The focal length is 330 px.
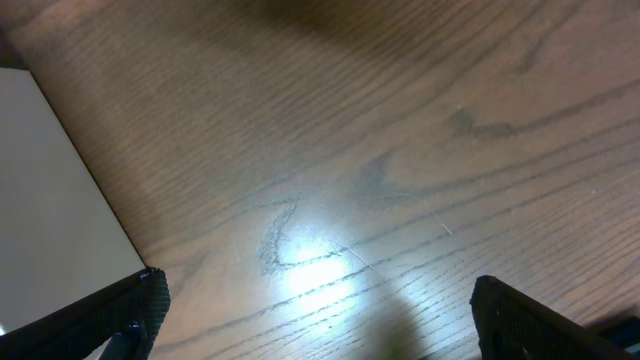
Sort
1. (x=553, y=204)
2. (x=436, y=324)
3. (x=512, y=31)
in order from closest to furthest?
(x=512, y=31), (x=553, y=204), (x=436, y=324)

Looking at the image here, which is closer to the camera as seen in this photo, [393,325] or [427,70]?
[427,70]

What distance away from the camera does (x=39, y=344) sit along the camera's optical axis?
0.192 ft

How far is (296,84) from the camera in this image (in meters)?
0.220

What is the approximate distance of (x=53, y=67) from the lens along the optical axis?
22.4 centimetres

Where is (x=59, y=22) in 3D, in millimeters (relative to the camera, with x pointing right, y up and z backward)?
(-174, 106, -217)

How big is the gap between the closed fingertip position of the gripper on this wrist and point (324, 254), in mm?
153

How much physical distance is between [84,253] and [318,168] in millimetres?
162

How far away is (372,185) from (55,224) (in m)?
0.205

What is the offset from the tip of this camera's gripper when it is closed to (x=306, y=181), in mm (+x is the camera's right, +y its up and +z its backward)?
(-7, 33, -140)

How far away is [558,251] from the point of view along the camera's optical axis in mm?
238

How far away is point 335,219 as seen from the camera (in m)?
0.240

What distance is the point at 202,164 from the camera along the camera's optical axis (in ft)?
0.770

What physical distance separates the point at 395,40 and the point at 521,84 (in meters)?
0.089

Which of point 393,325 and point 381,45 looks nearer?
point 381,45

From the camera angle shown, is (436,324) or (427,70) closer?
(427,70)

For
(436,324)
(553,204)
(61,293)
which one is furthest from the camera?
(436,324)

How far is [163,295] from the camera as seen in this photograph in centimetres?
9.8

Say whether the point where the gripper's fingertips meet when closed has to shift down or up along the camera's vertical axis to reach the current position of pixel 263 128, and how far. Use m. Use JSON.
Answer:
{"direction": "up", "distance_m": 0.070}

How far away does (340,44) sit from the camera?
213 mm

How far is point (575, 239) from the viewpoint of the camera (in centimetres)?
23.5

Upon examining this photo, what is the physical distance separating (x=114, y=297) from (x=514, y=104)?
0.241 meters

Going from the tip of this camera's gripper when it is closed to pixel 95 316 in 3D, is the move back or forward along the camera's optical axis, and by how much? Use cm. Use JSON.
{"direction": "back", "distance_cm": 2.5}

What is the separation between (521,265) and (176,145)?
27.0 cm

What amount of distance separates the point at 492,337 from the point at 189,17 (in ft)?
0.773

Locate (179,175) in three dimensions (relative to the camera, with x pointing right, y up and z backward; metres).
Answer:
(-0.101, 0.002, -0.237)

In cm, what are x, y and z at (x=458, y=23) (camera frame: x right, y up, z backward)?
(9.1, 10.0, -20.7)
